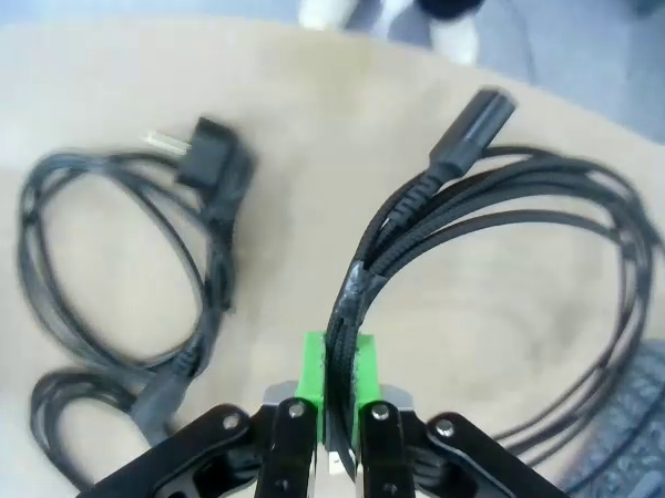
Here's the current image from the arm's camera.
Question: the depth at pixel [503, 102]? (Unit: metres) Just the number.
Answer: 0.112

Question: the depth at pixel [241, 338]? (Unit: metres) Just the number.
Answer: 0.226

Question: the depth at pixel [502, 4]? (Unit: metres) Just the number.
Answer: 0.861

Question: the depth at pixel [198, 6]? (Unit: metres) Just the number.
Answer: 0.831

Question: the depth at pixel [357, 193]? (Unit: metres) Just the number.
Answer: 0.204

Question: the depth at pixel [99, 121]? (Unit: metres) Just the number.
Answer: 0.198

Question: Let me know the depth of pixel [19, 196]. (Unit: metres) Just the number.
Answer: 0.211

